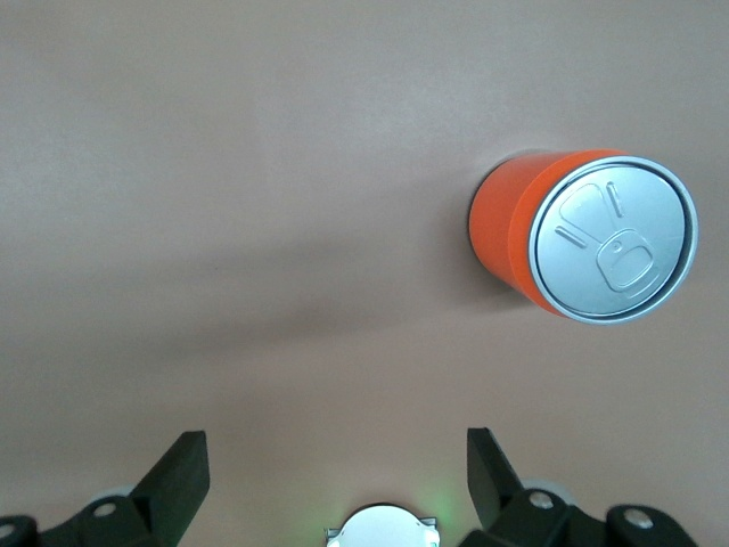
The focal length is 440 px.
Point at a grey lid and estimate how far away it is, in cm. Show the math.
Pixel: (613, 238)
Opposite edges: (551, 302), (675, 177)
Span in the image = √((675 - 551)² + (302 - 177)²) = 176 px
True span ≈ 16.4 cm
Distance = focal length × true span / span in the image = 440 × 16.4 / 176 = 41.0 cm
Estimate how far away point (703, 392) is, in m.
0.682
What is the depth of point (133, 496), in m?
0.112
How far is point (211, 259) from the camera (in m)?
0.619
